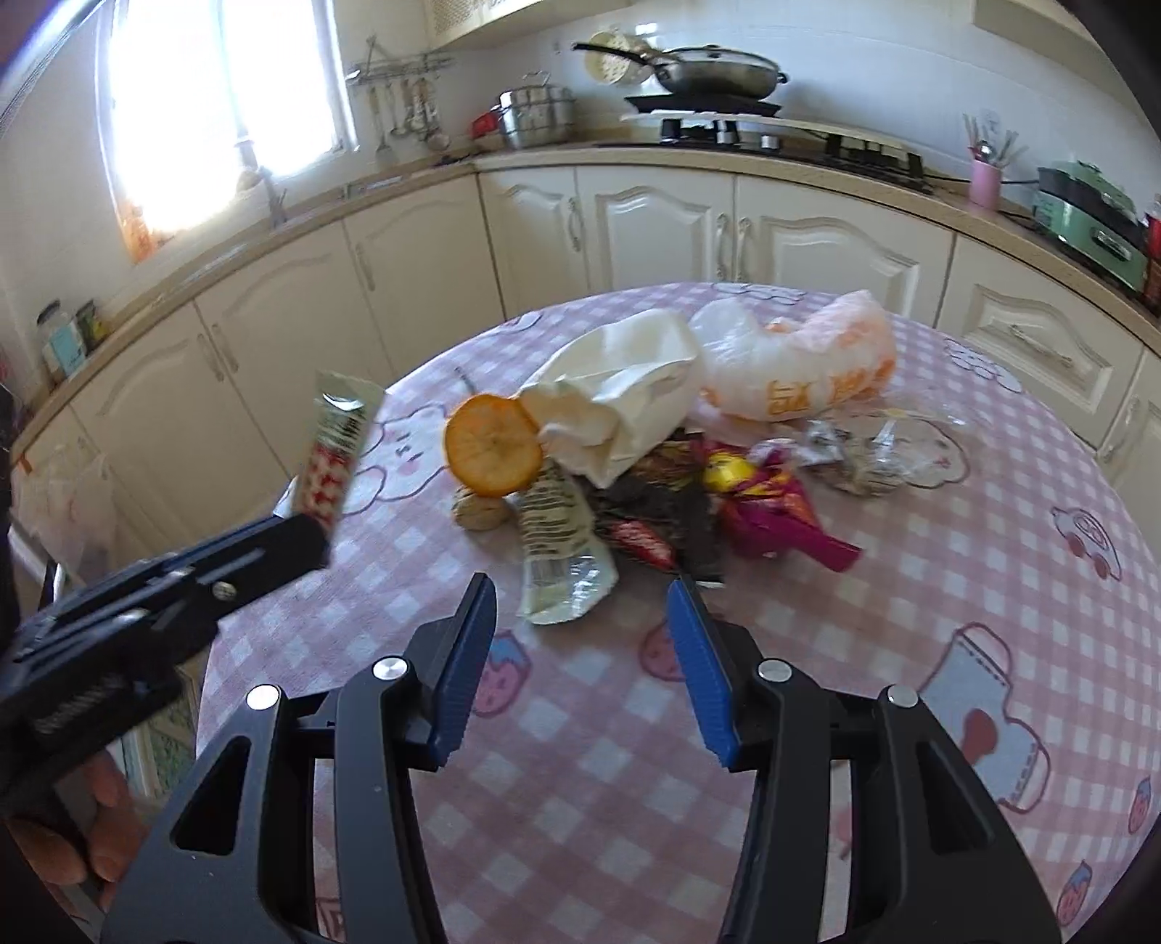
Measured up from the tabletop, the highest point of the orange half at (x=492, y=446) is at 4 centimetres.
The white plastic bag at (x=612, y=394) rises 6 centimetres from the tabletop.
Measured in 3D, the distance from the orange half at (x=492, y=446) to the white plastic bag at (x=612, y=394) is 5 centimetres.
